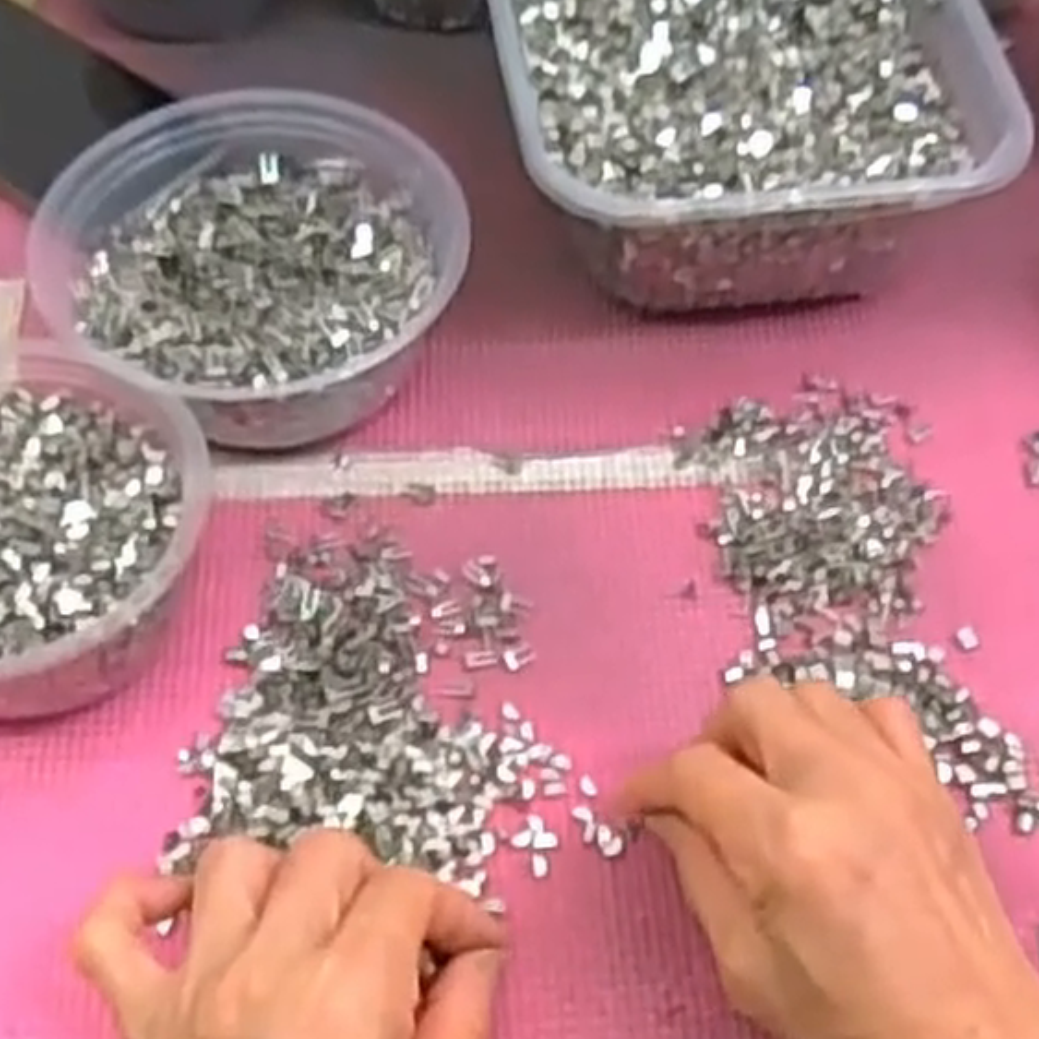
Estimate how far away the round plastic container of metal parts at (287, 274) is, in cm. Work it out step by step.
Edge pixels: (24, 257), (471, 257)
True span ≈ 15.3 cm
Span in the image = 471 - 24 = 447 px
Focal length ≈ 1400 px
Depth = focal length * true span / span in the image = 1400 * 15.3 / 447 = 47.9 cm
